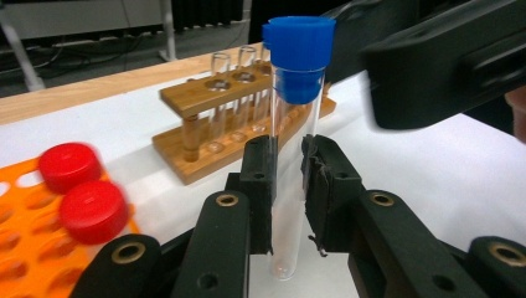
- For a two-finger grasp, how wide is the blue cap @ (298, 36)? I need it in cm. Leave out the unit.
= 1.3
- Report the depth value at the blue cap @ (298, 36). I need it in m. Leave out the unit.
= 0.055
